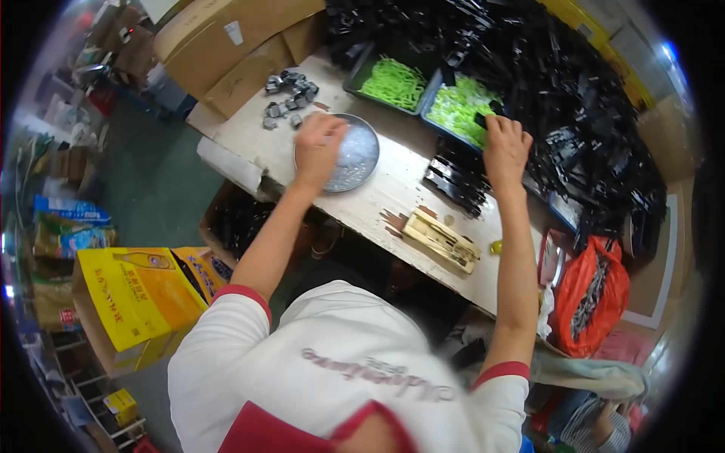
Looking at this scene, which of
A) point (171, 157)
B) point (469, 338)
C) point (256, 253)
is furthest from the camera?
point (171, 157)

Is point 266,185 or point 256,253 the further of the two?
point 266,185

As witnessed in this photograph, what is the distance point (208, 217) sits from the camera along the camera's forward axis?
2.263 feet

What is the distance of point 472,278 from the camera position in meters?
0.366

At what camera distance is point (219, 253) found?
0.688 meters

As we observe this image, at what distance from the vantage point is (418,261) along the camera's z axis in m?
0.376

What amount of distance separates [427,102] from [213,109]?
40.3cm

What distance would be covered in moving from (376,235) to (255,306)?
0.222 meters

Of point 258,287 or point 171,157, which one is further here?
point 171,157

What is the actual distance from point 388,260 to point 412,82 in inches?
15.57

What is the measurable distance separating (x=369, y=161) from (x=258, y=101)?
280mm

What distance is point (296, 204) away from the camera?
0.308 m

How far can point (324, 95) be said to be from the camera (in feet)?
1.379

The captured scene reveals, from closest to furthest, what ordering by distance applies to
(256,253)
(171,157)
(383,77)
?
(256,253)
(383,77)
(171,157)

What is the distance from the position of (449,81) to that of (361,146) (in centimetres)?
20.3

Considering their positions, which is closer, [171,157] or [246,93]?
[246,93]

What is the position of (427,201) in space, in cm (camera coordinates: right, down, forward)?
(12.3, -3.1, 38.6)

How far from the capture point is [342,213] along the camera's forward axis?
0.391 m

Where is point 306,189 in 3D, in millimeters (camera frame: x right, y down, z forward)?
(-65, -40, 308)

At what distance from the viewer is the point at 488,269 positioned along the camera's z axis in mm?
366

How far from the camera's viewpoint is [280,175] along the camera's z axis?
39.9 centimetres

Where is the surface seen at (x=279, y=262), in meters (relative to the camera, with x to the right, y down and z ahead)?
(-0.111, 0.063, 0.325)

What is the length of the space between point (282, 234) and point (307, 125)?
0.507 ft
